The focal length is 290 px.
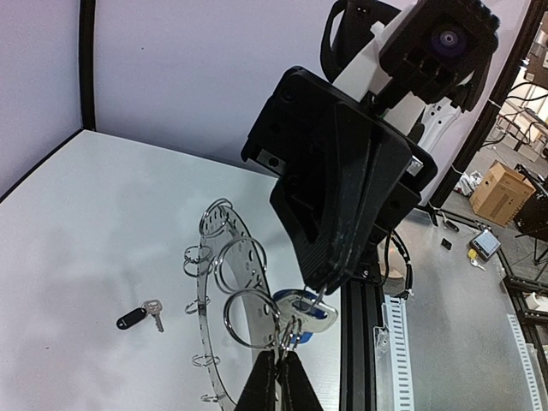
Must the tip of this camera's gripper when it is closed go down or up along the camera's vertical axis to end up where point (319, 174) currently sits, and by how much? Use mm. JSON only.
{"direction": "up", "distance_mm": 70}

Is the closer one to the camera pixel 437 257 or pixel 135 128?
pixel 437 257

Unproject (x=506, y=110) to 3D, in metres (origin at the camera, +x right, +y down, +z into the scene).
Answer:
(3.154, -1.283, 2.859)

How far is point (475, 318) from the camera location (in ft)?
1.593

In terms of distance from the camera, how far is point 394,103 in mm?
134

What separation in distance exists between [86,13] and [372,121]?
0.748 meters

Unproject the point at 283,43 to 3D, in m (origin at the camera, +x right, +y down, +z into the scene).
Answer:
(0.032, -0.341, 0.549)

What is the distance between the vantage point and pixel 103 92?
0.665 m

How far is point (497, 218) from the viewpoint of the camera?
2.387 m

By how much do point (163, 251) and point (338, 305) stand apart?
30.7 cm

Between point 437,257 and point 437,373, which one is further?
point 437,257

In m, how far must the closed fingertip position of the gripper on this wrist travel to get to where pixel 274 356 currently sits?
0.007

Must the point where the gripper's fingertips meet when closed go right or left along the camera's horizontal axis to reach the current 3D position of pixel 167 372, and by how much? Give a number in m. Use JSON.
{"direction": "left", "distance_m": 0.133}

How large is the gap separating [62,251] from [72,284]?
73mm

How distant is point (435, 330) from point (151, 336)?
1.585 ft

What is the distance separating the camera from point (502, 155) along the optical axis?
334.4 cm

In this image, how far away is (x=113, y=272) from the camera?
1.348 feet

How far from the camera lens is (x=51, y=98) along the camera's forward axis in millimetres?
541

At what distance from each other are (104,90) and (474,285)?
3.481 feet

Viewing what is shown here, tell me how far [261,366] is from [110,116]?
821 mm

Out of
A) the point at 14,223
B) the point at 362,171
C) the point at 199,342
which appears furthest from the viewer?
the point at 14,223

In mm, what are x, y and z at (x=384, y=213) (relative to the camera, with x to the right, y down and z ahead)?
(69, 4, 164)

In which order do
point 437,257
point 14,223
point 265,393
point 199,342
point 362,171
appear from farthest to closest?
point 437,257, point 14,223, point 199,342, point 362,171, point 265,393

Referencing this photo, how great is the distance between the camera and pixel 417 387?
36.3 cm

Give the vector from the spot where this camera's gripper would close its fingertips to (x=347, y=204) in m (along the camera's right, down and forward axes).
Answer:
(0.025, -0.055, 0.008)

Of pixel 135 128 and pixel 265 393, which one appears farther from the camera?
pixel 135 128

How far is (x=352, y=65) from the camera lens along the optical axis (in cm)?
14.2
